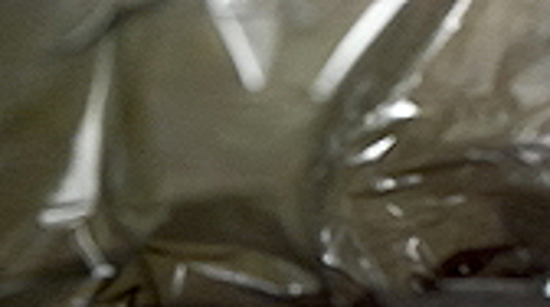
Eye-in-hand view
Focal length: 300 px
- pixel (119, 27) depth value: 4.8 inches
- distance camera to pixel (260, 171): 4.7 inches
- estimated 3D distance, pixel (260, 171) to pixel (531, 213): 4.3 inches
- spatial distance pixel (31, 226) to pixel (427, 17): 6.8 inches
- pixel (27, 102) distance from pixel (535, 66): 7.9 inches
